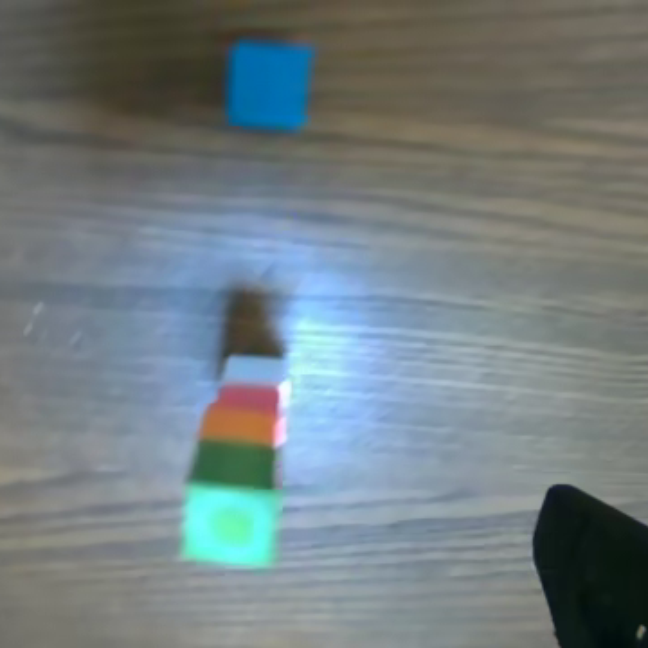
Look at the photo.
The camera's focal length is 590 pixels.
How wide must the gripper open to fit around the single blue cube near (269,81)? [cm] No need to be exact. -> 3
